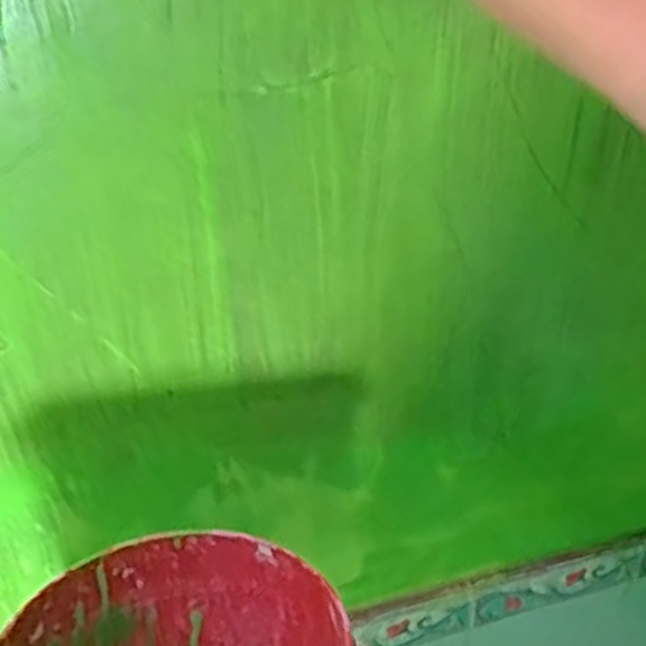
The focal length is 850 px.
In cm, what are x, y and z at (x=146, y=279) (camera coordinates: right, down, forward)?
(-10.7, -2.6, 54.8)

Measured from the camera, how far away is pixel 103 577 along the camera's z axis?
0.489 meters

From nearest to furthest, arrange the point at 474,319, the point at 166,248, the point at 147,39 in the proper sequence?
the point at 147,39 → the point at 166,248 → the point at 474,319

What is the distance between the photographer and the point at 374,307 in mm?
604

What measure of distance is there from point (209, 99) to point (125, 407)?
221 millimetres

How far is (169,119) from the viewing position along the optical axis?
0.494 metres

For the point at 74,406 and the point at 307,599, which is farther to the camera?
the point at 74,406

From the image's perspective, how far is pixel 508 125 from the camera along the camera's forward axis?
0.556m

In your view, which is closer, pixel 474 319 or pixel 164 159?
pixel 164 159

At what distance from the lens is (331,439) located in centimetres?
66.3

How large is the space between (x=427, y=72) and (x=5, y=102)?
23.6 cm

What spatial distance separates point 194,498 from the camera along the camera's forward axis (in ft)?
2.134

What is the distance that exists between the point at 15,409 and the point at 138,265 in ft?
0.424

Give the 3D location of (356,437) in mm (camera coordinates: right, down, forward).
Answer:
(28, 92, 671)

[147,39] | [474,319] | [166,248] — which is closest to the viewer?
[147,39]

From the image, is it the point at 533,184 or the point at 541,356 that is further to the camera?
the point at 541,356

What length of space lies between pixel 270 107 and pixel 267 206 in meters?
0.064

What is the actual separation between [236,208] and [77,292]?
10.8 cm

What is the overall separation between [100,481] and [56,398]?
0.082 metres

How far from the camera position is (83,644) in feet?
1.649

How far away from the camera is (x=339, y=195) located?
1.805ft

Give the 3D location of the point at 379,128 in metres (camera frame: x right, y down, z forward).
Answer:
(0.037, -0.119, 0.532)

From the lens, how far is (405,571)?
31.37 inches
